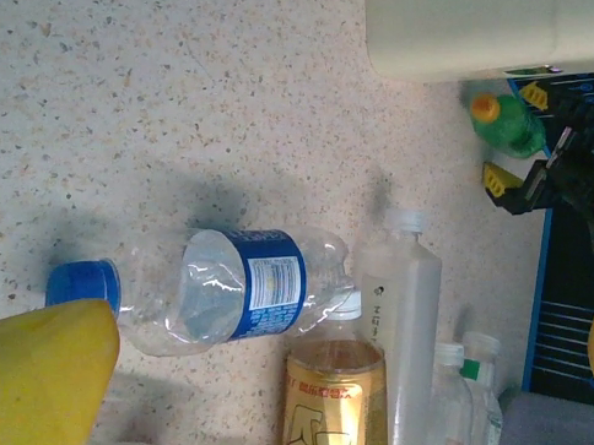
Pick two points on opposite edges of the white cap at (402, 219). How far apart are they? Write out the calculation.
True span ≈ 3.2 cm
Opposite edges: (385, 216), (425, 223)
Span in pixels = sqrt((425 - 385)^2 + (223 - 216)^2) = 41 px
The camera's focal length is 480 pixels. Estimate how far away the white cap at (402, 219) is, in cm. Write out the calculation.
Depth = focal length * true span / span in pixels = 480 * 3.2 / 41 = 37.5 cm
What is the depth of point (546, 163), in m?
0.512
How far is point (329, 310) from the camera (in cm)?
28.1
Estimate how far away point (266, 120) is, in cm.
31.0
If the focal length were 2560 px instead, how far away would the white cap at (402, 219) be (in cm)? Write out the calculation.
Depth = focal length * true span / span in pixels = 2560 * 3.2 / 41 = 199.8 cm
